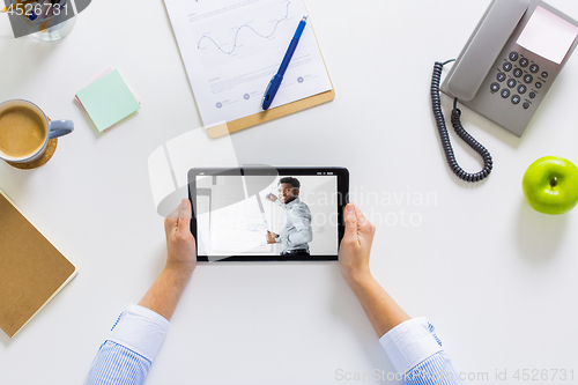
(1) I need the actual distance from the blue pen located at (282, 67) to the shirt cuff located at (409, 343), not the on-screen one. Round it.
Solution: 42 centimetres
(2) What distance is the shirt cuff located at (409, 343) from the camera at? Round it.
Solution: 60 centimetres
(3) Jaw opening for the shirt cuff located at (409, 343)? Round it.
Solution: 7 centimetres
